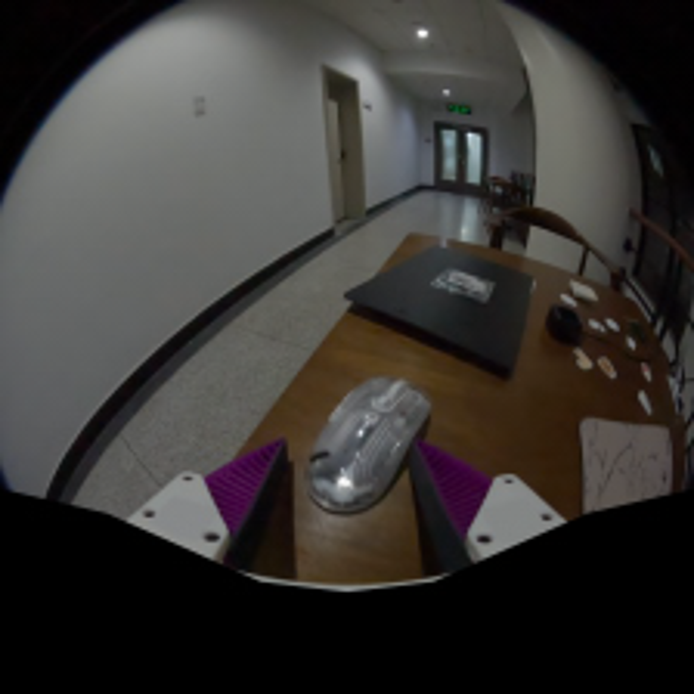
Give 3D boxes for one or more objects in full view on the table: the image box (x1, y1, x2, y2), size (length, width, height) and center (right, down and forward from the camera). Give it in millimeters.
transparent computer mouse: [307, 378, 431, 514], [116, 65, 28], [14, 72, 195] mm

